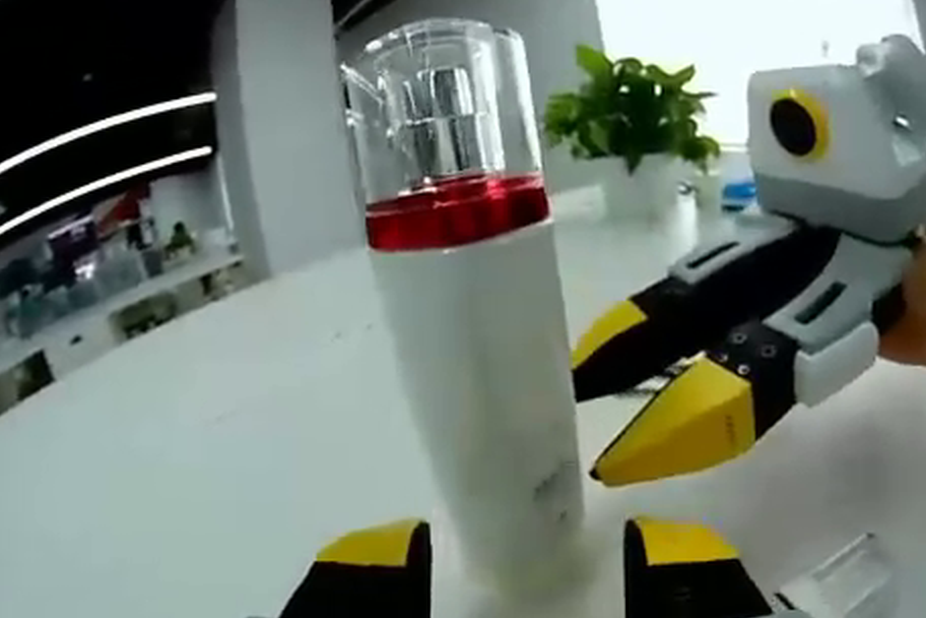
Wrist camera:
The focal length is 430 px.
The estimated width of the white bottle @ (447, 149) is 0.044 m.
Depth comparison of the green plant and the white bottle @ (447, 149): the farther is the green plant.
